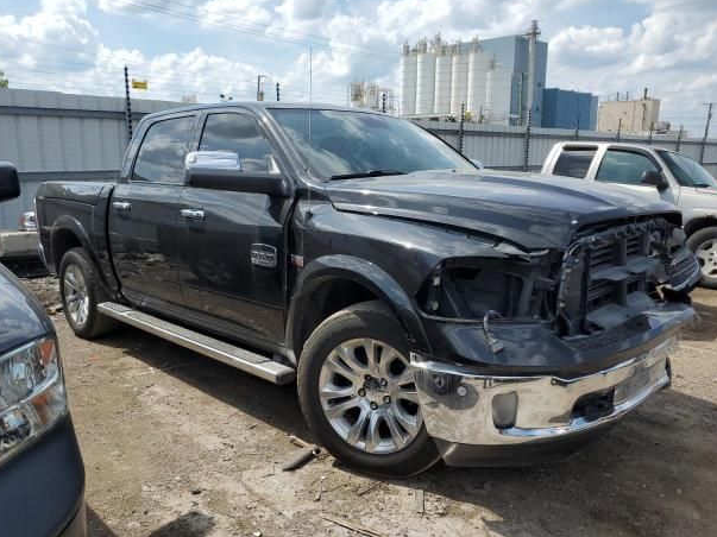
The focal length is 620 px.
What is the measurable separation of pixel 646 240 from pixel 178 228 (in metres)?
2.86

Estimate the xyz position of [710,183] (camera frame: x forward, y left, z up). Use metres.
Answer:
(8.15, -4.57, 1.10)

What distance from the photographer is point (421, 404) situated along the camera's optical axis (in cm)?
272

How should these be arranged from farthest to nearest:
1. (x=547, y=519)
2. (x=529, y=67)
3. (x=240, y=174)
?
1. (x=529, y=67)
2. (x=240, y=174)
3. (x=547, y=519)

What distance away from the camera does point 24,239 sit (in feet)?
25.7

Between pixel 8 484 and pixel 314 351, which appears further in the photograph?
pixel 314 351

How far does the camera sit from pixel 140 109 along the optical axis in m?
10.4

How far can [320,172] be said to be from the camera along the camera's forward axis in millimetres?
3546

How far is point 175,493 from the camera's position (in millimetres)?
3055

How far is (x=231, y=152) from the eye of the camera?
12.4 feet

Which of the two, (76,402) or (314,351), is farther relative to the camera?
(76,402)

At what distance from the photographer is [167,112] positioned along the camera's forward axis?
4.85 m

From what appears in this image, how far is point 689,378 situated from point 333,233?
3259 millimetres

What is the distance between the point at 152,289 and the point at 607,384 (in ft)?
10.6

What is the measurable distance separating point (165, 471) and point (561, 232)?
232cm

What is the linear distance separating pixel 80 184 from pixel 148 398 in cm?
218

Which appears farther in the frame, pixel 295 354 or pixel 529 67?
pixel 529 67

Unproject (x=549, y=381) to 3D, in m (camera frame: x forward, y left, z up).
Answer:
(2.55, -0.78, -0.46)

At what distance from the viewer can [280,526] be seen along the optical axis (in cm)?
278

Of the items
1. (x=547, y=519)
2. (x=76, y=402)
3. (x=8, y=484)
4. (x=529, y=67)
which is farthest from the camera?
(x=529, y=67)

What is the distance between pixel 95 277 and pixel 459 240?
3.61 m

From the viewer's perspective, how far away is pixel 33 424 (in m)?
1.71

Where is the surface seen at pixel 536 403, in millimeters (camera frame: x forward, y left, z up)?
(2577, -736, -557)
